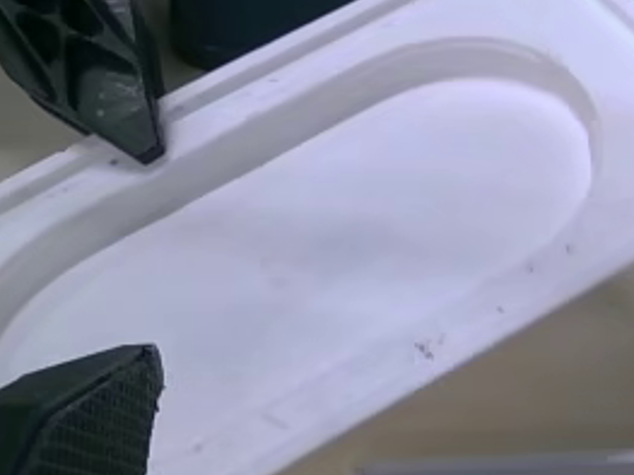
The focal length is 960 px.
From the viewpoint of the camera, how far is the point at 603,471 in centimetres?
18.9

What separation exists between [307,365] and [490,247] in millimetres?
42

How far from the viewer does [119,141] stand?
0.623ft

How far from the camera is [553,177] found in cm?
19.0

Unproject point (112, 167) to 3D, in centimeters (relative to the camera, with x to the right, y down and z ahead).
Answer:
(-4.0, -1.4, 19.4)

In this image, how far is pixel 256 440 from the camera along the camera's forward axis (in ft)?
0.520

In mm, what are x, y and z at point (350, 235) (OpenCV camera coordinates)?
(7, 0, 188)

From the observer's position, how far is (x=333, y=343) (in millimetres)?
174

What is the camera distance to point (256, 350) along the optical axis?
6.90 inches

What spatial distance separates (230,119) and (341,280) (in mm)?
42

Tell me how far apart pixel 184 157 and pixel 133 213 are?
0.049 feet

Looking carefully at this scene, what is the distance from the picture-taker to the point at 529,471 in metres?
0.185

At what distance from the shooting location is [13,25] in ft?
0.629

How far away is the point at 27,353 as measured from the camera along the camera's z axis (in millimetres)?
182

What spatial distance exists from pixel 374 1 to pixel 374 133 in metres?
0.030

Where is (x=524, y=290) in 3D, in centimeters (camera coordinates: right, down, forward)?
(3.7, 1.0, 16.8)
